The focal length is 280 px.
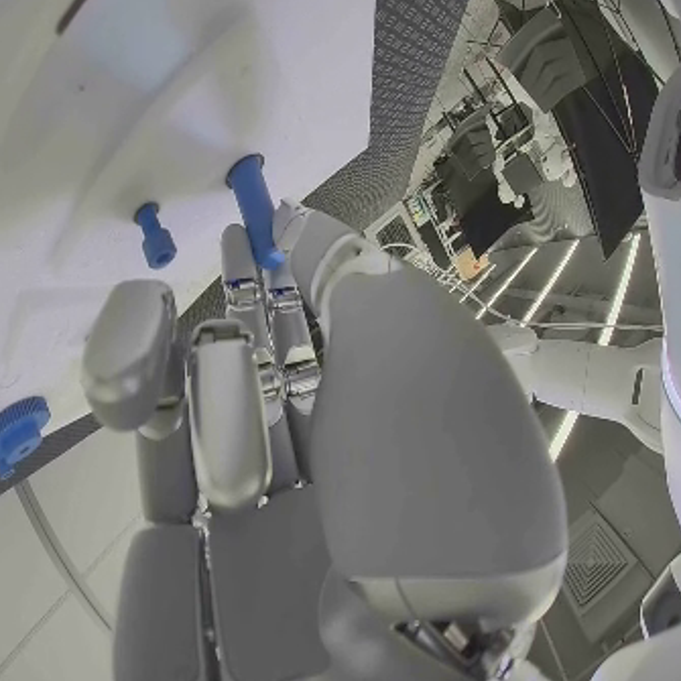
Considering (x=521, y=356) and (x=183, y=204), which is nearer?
(x=183, y=204)

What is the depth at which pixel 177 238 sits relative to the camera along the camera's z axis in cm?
12.8

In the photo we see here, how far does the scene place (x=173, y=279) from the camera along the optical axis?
0.531 feet

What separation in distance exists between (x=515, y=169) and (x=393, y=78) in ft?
8.851

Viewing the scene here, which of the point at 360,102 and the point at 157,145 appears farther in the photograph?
the point at 360,102

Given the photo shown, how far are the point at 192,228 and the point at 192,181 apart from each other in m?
0.035

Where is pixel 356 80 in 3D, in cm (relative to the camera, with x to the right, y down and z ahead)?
(0.8, -10.7, 11.6)

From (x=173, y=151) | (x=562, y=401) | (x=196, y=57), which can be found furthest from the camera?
(x=562, y=401)

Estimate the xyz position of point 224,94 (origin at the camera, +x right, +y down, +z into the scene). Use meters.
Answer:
(-0.041, -0.067, 0.074)

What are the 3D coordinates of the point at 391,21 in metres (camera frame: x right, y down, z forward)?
(0.024, -0.121, 0.094)

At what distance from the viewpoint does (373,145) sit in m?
0.212

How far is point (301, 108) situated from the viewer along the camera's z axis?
0.110 metres

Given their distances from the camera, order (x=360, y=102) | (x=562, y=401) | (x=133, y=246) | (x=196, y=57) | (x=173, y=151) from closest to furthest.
(x=196, y=57)
(x=173, y=151)
(x=133, y=246)
(x=360, y=102)
(x=562, y=401)

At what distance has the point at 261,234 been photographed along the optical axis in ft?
0.382

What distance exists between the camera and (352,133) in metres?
0.167

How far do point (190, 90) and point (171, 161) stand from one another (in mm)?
26

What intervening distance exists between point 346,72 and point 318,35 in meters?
0.033

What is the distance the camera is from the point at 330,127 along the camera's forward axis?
140 mm

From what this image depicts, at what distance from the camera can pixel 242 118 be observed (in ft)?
0.298

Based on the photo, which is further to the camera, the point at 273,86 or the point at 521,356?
the point at 521,356

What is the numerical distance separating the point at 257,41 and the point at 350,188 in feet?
0.725

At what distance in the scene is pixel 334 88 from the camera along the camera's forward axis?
0.364 feet
